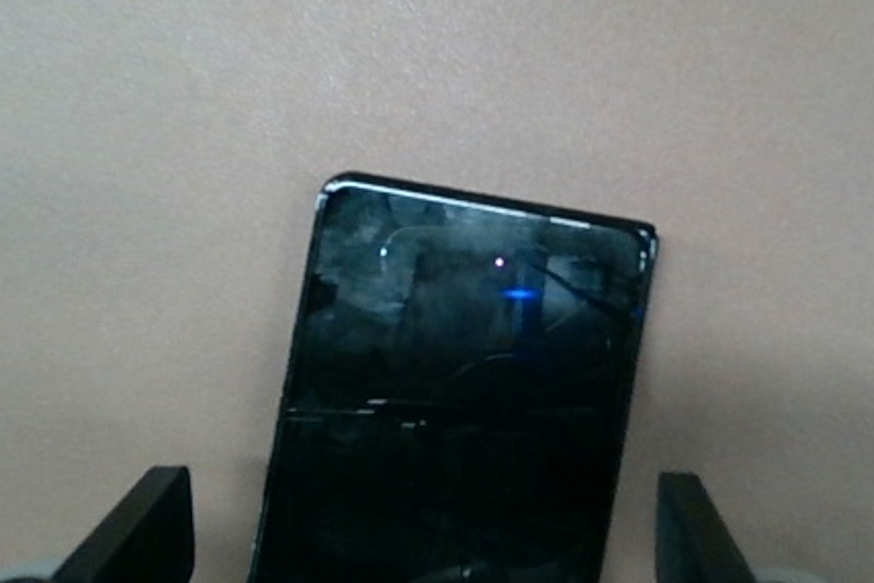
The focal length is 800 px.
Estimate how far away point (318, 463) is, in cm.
16.7
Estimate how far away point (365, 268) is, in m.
0.168
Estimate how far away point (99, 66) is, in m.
0.183
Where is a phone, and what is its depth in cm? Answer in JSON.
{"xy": [449, 436], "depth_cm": 16.5}
